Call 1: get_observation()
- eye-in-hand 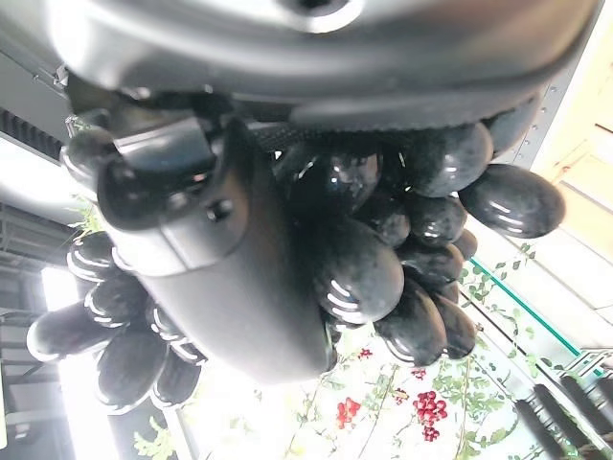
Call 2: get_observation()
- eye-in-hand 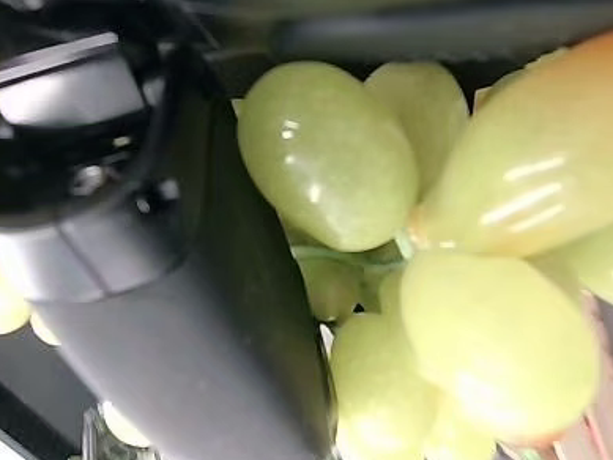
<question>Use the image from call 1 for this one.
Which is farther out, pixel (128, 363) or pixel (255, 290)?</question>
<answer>pixel (128, 363)</answer>
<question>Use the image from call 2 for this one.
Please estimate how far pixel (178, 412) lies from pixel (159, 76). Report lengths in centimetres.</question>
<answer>4.9 centimeters</answer>
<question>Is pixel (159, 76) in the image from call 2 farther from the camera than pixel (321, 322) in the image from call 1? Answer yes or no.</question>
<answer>no</answer>
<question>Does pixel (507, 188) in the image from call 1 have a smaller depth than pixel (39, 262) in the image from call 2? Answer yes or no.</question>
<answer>no</answer>
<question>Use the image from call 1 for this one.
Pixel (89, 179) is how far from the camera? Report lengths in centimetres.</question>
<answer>7.0 centimeters</answer>
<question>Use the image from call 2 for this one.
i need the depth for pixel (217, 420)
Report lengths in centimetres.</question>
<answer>7.5 centimeters</answer>
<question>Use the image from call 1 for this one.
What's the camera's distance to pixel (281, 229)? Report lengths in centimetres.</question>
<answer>6.8 centimeters</answer>
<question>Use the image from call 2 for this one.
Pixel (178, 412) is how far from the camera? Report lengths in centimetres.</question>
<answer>7.2 centimeters</answer>
